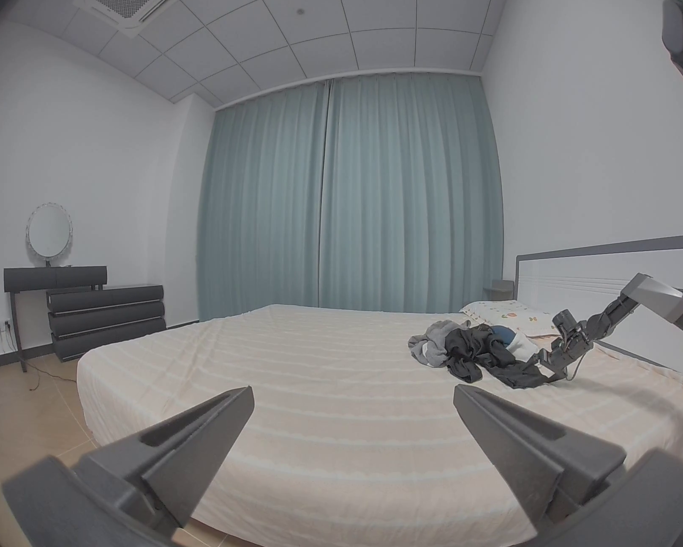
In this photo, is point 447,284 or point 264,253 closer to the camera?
point 447,284

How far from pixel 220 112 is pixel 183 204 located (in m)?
1.444

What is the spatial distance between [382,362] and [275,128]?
2612 mm

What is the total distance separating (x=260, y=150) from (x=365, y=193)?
1.327m

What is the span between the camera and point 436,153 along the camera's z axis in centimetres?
179.2

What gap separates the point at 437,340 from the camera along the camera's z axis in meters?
0.675

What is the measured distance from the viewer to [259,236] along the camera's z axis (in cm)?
219.0

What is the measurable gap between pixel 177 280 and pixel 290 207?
1.570 m

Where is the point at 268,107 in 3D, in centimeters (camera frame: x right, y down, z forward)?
(-90.8, -200.7, 222.9)

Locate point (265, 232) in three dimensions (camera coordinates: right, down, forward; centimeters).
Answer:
(-78.3, -42.0, 217.5)

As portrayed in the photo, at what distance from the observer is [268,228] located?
7.104ft

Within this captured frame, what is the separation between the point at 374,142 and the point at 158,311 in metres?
2.813

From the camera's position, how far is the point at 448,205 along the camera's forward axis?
177.0 centimetres

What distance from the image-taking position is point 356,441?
1.076ft

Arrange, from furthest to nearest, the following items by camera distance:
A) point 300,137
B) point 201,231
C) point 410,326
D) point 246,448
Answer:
point 201,231 → point 300,137 → point 410,326 → point 246,448

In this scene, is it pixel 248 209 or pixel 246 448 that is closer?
pixel 246 448

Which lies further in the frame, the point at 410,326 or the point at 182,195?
the point at 182,195

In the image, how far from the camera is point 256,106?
2.275 m

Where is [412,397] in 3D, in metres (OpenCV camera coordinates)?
(0.169, 0.298, 0.465)

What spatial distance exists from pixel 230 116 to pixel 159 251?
6.312 ft

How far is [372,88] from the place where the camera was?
1933 millimetres

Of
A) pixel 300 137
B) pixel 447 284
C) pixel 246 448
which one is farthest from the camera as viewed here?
pixel 300 137

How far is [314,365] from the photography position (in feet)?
2.131
